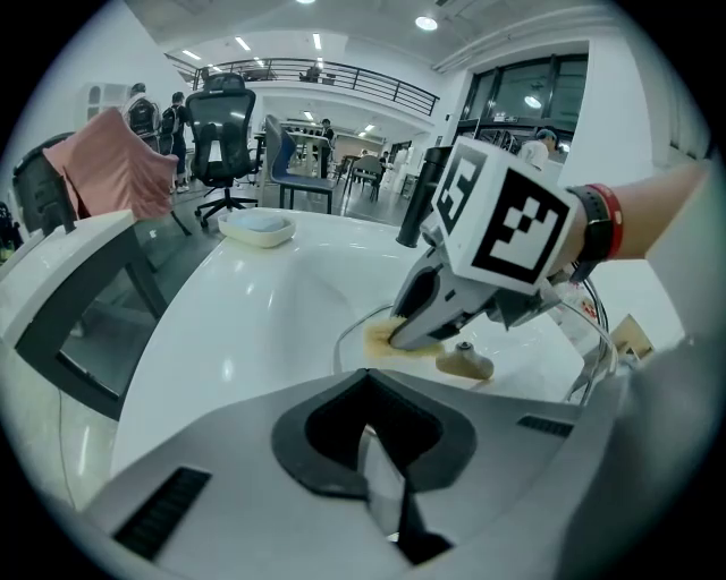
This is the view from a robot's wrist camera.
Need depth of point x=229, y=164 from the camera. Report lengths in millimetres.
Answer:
About 879 mm.
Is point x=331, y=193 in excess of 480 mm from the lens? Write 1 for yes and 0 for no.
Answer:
1
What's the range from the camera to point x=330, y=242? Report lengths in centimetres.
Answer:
About 26.1 cm from the camera.
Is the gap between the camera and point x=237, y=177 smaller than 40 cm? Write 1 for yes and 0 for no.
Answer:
0
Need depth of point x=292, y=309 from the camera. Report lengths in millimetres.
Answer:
That's 169 mm.
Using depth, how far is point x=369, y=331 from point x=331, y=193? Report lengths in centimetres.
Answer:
approx 102.2 cm
